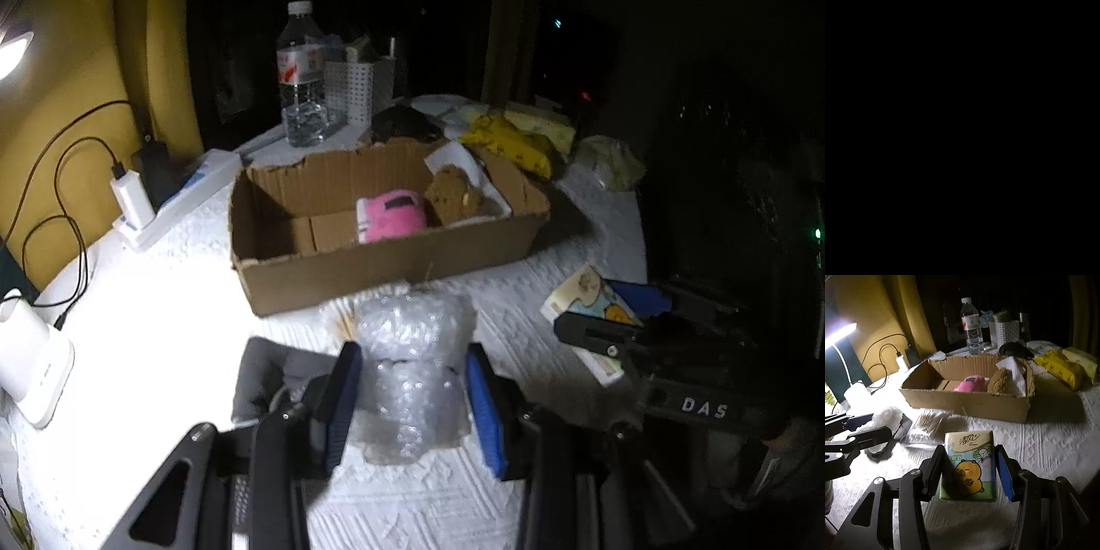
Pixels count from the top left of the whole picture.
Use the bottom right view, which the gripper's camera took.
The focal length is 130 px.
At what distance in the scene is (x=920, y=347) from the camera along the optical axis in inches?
17.29

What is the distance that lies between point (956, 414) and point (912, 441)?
0.329 ft

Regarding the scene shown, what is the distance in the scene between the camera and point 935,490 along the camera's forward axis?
0.078 m

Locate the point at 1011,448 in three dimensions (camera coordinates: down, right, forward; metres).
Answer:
(0.056, 0.076, 0.188)

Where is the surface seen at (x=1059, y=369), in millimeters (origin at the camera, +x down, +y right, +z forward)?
(-109, 242, 246)

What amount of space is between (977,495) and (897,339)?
0.495 metres

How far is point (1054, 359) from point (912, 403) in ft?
1.220

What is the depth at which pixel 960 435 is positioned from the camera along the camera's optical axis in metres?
0.118

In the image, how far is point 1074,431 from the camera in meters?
0.171

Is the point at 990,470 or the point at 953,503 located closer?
the point at 990,470

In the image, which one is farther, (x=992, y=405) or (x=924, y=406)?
(x=924, y=406)

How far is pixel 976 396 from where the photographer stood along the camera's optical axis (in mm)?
193

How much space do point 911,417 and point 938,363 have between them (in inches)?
6.04

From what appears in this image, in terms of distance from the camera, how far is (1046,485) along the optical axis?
0.062 meters

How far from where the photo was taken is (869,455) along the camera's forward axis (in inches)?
8.56

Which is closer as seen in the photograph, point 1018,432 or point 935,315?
point 1018,432

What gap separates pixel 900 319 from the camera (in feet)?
1.071
